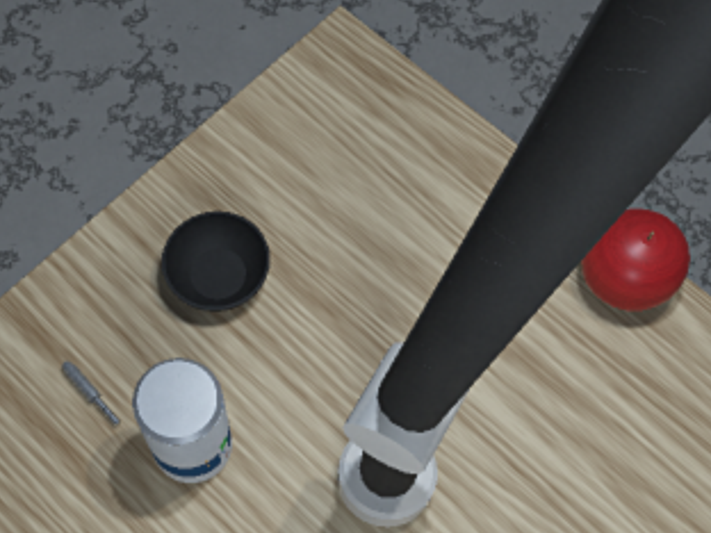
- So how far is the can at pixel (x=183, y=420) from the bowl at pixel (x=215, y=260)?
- Estimated: 0.217 m.
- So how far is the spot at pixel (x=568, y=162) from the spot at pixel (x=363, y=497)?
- Estimated: 0.527 m.
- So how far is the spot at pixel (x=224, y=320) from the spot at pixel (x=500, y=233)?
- Estimated: 0.540 m.
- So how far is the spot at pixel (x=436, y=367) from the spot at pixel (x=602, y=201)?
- Estimated: 0.205 m.
